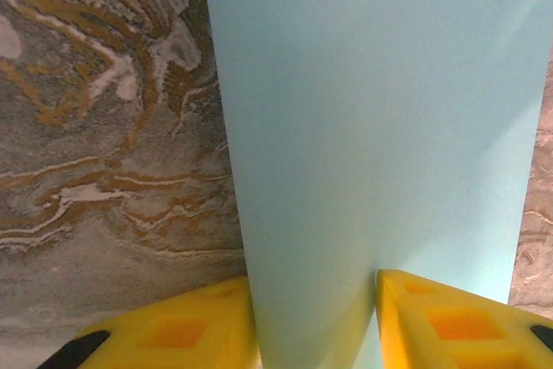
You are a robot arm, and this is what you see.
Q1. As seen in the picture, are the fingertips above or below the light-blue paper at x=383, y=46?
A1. In the picture, the fingertips are below the light-blue paper at x=383, y=46.

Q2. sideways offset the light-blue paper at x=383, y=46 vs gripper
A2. Close to 14 mm right.

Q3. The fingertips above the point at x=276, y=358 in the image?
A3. Yes.

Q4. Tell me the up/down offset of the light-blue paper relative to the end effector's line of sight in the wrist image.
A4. Offset is 57 mm up.

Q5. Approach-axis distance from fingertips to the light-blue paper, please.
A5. That'd be 14 mm.

